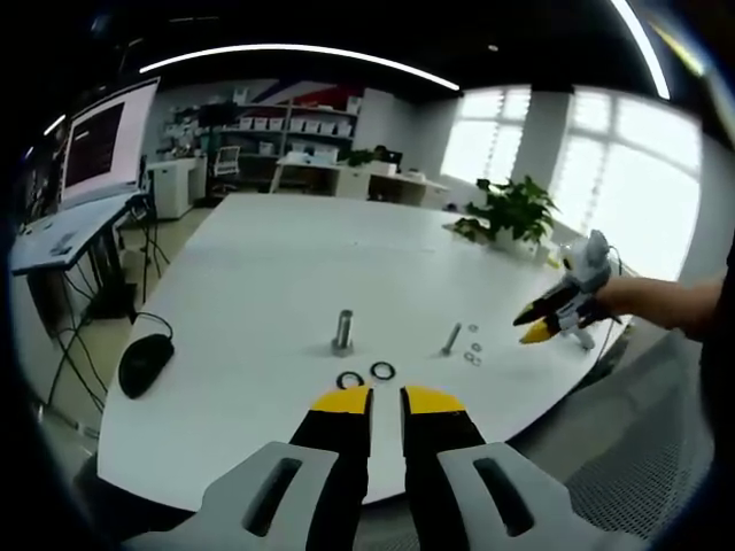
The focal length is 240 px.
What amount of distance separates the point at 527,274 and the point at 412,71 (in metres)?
4.375

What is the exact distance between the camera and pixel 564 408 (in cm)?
27.8

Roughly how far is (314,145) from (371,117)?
1.489m

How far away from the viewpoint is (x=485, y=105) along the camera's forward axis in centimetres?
309.4

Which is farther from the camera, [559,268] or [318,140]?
[318,140]

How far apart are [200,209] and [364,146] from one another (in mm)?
3785

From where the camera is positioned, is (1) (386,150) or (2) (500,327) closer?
(2) (500,327)

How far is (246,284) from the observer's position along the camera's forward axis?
41.4cm

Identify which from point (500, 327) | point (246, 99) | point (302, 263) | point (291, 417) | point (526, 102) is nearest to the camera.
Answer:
point (291, 417)

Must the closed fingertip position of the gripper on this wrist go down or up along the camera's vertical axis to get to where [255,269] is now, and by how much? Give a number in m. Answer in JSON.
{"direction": "up", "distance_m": 0.072}

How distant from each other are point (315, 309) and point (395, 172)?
136.34 inches

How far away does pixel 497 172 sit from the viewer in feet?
9.945

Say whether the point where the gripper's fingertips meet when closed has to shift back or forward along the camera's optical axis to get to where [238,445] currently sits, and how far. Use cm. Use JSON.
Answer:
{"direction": "forward", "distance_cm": 5.0}

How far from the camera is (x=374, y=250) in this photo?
2.190 ft

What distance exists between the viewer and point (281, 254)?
0.544 meters

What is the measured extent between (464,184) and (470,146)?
0.718 m

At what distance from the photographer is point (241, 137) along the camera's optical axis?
3932 mm

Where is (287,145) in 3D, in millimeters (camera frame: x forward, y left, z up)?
(4420, 2063, 2922)

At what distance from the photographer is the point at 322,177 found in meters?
4.259

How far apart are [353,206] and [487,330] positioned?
2.747 feet

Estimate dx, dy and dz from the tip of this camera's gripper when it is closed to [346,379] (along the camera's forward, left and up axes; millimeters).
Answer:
(167, 44, -78)

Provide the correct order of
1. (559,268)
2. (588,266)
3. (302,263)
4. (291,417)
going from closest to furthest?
(291,417) < (588,266) < (302,263) < (559,268)

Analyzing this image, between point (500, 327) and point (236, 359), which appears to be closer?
point (236, 359)

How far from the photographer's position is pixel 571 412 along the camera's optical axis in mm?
266

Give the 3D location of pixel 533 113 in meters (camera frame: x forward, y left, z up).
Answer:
(2.204, -2.020, 2.228)

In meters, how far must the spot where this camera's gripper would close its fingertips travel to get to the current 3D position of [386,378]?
0.199

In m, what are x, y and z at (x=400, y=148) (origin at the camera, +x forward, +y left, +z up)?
(5.324, -0.432, 3.195)
